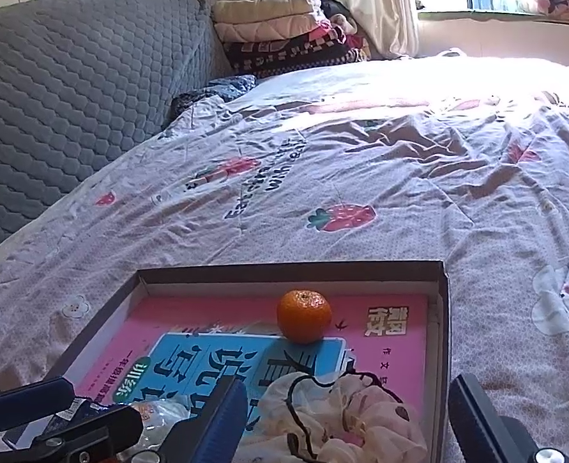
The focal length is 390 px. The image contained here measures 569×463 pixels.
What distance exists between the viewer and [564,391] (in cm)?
17.7

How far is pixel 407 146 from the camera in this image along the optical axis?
0.569 m

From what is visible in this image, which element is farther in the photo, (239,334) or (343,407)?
(239,334)

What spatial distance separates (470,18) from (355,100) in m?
2.097

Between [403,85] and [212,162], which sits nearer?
[212,162]

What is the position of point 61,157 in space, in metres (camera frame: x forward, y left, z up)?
(0.908, 0.595, 0.208)

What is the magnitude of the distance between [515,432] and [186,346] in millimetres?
280

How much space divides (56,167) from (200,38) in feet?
3.243

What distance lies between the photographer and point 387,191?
460 millimetres

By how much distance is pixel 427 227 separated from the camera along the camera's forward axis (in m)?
0.386

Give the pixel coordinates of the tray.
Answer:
[439,387]

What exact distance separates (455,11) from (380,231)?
2.613 m

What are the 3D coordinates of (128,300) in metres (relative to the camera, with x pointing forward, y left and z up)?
(0.378, 0.163, -0.066)

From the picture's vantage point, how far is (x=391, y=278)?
297 millimetres

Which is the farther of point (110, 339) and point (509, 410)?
point (110, 339)

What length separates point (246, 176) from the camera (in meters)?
0.583

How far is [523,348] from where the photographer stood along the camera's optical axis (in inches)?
8.61

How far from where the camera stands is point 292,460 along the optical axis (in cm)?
13.1

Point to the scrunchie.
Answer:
[335, 439]
